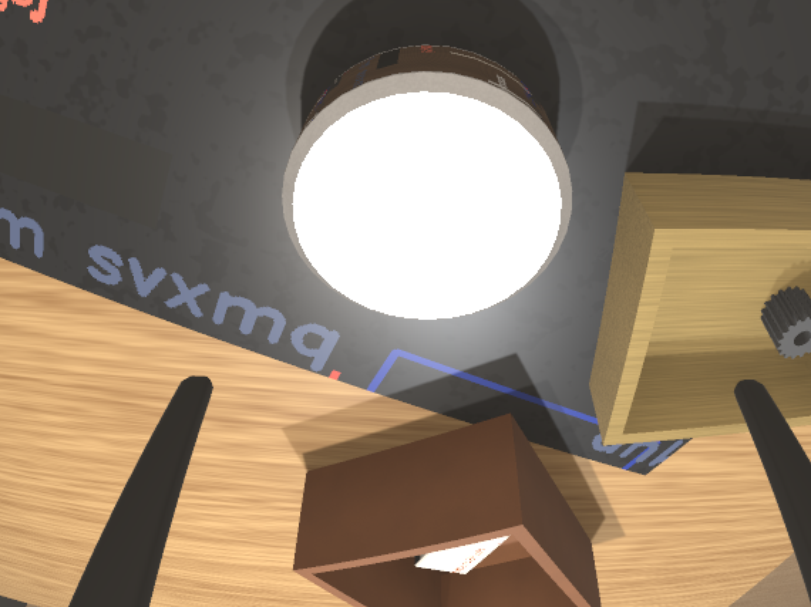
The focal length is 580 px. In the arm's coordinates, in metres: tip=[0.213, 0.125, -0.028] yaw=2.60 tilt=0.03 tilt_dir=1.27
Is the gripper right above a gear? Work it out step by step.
Gear: at (793, 321)
Going straight down, the gripper lands at: (467, 205)
Gap right in the image ~ 0.139 m
Gap up in the image ~ -0.055 m
Image right, in the arm's axes = (cos(yaw), sin(yaw)) = (cos(2.60), sin(2.60)) = (-0.857, 0.516)
Image up, in the arm's axes = (-sin(yaw), cos(yaw)) = (-0.516, -0.857)
Move = gap right * image right + gap up * image up = 0.139 * (-0.857, 0.516) + (-0.055) * (-0.516, -0.857) = (-0.091, 0.119) m
Target = tip + move = (0.213, 0.125) + (-0.091, 0.119) = (0.122, 0.244) m
Length of the move = sqrt((-0.091)**2 + 0.119**2) = 0.150 m
Lined up (within 0.02 m)? 0.150 >= 0.02, so no
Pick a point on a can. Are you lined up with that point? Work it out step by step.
Can: at (427, 185)
Going straight down, the gripper lands at: (467, 205)
Gap right in the image ~ -0.012 m
Gap up in the image ~ 0.006 m
Image right, in the arm's axes = (cos(yaw), sin(yaw)) = (cos(2.60), sin(2.60)) = (-0.857, 0.516)
Image up, in the arm's axes = (-sin(yaw), cos(yaw)) = (-0.516, -0.857)
Move = gap right * image right + gap up * image up = -0.012 * (-0.857, 0.516) + 0.006 * (-0.516, -0.857) = (0.007, -0.011) m
Target = tip + move = (0.213, 0.125) + (0.007, -0.011) = (0.220, 0.114) m
Length of the move = sqrt(0.007**2 + (-0.011)**2) = 0.013 m
Lined up (within 0.02 m)? 0.013 < 0.02, so yes
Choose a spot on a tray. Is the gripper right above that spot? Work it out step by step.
Tray: at (734, 292)
Going straight down, the gripper lands at: (467, 205)
Gap right in the image ~ 0.117 m
Gap up in the image ~ -0.055 m
Image right, in the arm's axes = (cos(yaw), sin(yaw)) = (cos(2.60), sin(2.60)) = (-0.857, 0.516)
Image up, in the arm's axes = (-sin(yaw), cos(yaw)) = (-0.516, -0.857)
Move = gap right * image right + gap up * image up = 0.117 * (-0.857, 0.516) + (-0.055) * (-0.516, -0.857) = (-0.072, 0.108) m
Target = tip + move = (0.213, 0.125) + (-0.072, 0.108) = (0.141, 0.233) m
Length of the move = sqrt((-0.072)**2 + 0.108**2) = 0.130 m
Lined up (within 0.02 m)? 0.130 >= 0.02, so no
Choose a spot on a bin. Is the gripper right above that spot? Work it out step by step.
Bin: at (444, 512)
Going straight down, the gripper lands at: (467, 205)
Gap right in the image ~ -0.003 m
Gap up in the image ~ -0.152 m
Image right, in the arm's axes = (cos(yaw), sin(yaw)) = (cos(2.60), sin(2.60)) = (-0.857, 0.516)
Image up, in the arm's axes = (-sin(yaw), cos(yaw)) = (-0.516, -0.857)
Move = gap right * image right + gap up * image up = -0.003 * (-0.857, 0.516) + (-0.152) * (-0.516, -0.857) = (0.081, 0.129) m
Target = tip + move = (0.213, 0.125) + (0.081, 0.129) = (0.294, 0.254) m
Length of the move = sqrt(0.081**2 + 0.129**2) = 0.152 m
Lined up (within 0.02 m)? 0.152 >= 0.02, so no
